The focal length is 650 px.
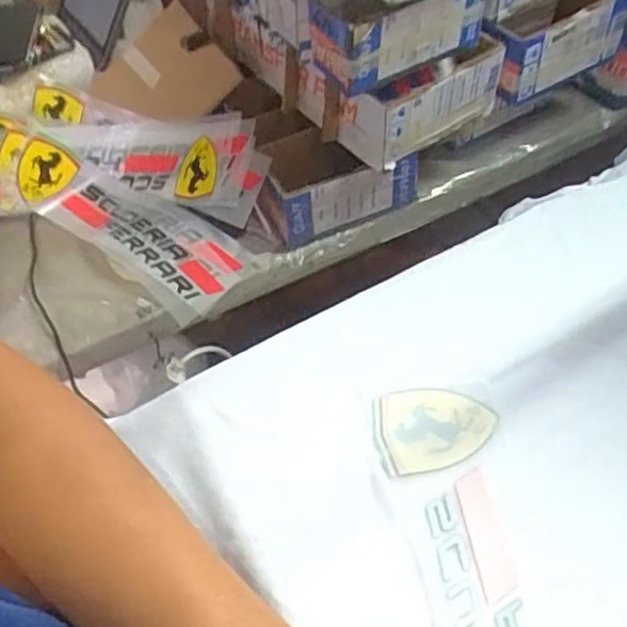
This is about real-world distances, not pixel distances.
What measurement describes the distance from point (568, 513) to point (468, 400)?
9.1 cm

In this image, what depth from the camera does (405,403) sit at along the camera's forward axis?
17.20 inches

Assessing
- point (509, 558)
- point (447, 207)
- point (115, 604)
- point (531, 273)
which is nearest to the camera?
point (115, 604)

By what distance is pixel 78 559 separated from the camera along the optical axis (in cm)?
29.6

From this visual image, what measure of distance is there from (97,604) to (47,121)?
0.622 m

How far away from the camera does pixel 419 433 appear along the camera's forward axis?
1.389ft

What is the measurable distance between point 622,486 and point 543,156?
1.687 feet

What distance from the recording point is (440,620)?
13.90 inches

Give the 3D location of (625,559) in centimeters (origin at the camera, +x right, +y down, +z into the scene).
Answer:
(18.0, 14.2, 37.5)

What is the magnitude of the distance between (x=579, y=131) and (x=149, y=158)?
1.725 ft

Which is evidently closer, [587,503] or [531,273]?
[587,503]

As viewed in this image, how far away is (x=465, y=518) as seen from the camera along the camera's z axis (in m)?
0.390

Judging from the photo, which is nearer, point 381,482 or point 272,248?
point 381,482

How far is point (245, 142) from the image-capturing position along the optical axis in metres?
0.703

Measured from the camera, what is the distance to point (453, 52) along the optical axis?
2.114ft

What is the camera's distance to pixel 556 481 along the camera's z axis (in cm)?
40.3

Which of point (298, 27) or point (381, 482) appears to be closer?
point (381, 482)

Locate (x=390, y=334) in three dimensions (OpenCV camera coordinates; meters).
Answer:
(0.061, 0.016, 0.511)

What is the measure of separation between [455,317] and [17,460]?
0.344 m

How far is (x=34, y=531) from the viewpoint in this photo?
0.969 ft

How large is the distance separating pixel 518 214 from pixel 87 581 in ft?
1.388

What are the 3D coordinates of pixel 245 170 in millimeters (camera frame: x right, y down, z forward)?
(-73, -154, 698)

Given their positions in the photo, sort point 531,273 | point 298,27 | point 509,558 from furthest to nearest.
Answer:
1. point 298,27
2. point 531,273
3. point 509,558
